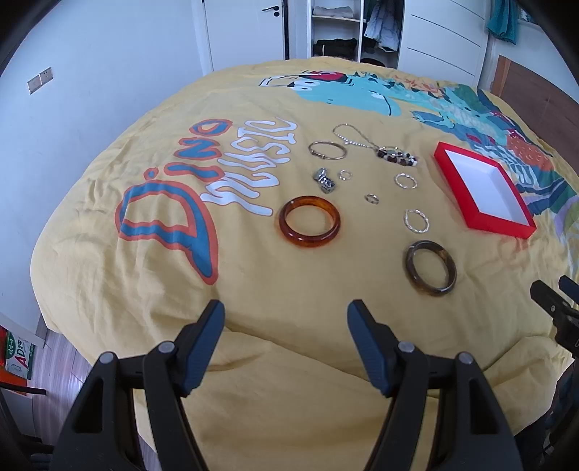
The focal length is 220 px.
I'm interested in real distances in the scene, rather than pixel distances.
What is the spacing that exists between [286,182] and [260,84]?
1.931ft

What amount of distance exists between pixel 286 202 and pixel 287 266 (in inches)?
3.65

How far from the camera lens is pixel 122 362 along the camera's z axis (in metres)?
0.061

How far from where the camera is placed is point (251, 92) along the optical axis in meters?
0.566

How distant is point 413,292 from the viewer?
0.215 meters

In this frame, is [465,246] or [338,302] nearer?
[338,302]

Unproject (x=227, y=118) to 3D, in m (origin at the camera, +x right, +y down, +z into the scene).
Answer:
(-0.138, -0.296, 0.451)

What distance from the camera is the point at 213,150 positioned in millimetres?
365

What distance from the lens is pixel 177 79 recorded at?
1445 mm

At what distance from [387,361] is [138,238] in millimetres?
308

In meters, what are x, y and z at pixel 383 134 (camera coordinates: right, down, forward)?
(0.211, -0.237, 0.407)

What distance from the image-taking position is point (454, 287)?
214 millimetres

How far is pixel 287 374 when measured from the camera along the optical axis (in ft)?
0.515

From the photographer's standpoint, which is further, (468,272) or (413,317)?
(468,272)

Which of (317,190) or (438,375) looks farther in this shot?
(317,190)

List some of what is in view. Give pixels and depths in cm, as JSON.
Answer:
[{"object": "bedspread", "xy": [289, 290], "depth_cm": 21.9}]

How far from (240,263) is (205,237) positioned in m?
0.058

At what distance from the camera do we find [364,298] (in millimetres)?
212
